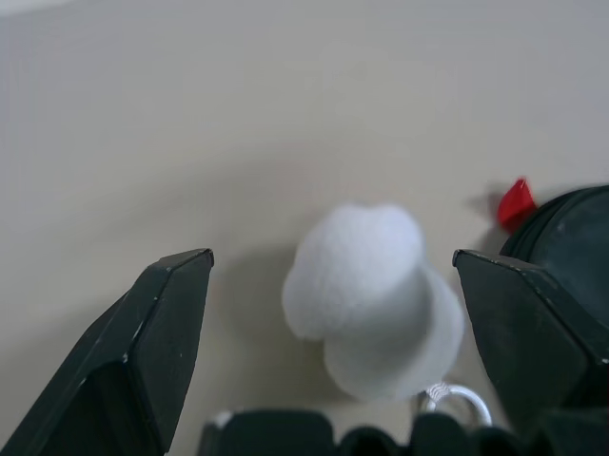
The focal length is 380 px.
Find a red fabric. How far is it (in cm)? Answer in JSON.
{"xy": [517, 204], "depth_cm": 16.4}
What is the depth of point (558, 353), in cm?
6.3
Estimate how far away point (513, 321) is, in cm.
7.4
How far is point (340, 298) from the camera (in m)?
0.106
